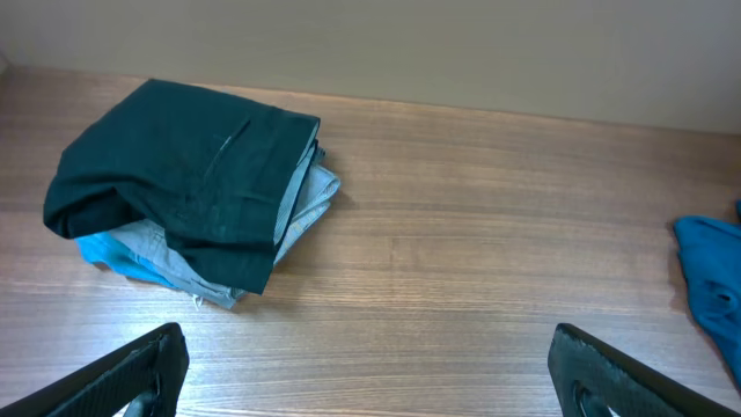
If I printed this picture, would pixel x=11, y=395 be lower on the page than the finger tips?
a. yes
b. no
a
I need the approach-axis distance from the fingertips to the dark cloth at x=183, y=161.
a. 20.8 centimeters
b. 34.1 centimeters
b
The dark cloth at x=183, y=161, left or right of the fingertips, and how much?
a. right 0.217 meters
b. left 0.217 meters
b
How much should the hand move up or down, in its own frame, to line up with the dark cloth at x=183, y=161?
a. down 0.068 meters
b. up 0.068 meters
a
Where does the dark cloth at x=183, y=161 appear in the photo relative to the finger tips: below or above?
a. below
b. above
b
